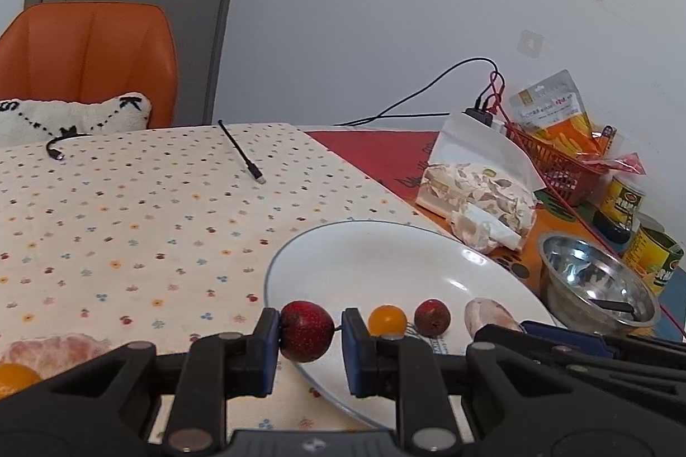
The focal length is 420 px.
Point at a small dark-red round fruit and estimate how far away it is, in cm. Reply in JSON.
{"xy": [306, 330], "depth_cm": 14.3}
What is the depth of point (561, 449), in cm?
5.0
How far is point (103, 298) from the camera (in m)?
0.251
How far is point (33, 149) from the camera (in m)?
0.415
